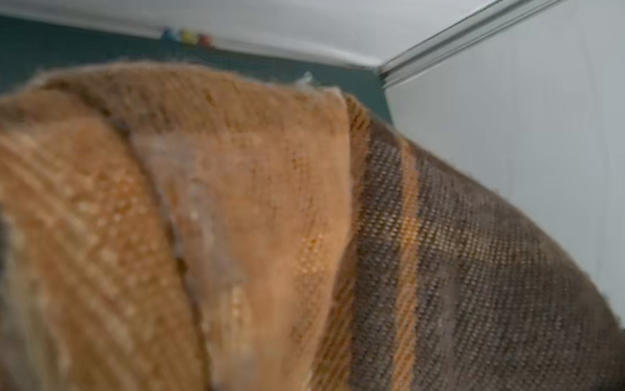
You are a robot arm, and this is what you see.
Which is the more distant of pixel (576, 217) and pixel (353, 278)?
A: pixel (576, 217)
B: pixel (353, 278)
A
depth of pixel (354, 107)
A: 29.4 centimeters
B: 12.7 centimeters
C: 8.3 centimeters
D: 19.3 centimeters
B
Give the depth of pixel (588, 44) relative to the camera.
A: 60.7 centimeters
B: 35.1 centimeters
A
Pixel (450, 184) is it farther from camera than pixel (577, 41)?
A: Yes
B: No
B
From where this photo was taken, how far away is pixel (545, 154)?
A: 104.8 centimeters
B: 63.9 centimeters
B
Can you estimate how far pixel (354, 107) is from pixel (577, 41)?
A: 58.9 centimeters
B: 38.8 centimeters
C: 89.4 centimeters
A
